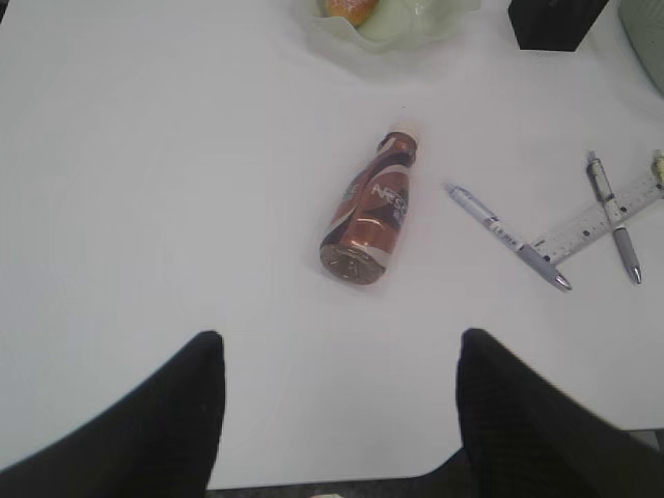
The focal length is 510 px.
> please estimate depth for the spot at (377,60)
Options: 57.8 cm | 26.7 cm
57.8 cm
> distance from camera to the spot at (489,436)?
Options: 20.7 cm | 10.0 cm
10.0 cm
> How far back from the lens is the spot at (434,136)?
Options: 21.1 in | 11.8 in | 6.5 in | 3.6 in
21.1 in
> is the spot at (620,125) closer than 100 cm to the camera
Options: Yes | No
Yes
